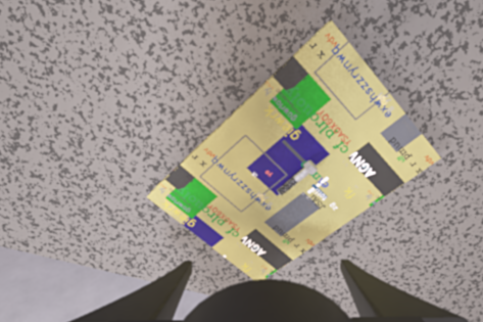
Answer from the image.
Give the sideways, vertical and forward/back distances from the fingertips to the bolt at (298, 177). 0.9 inches right, 1.2 inches up, 2.5 inches forward
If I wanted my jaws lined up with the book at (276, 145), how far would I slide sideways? 0.3 inches right
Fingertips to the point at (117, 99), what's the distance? 6.1 inches
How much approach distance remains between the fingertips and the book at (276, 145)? 2.6 inches
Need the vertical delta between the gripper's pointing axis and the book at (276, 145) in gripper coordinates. 2.1 inches up
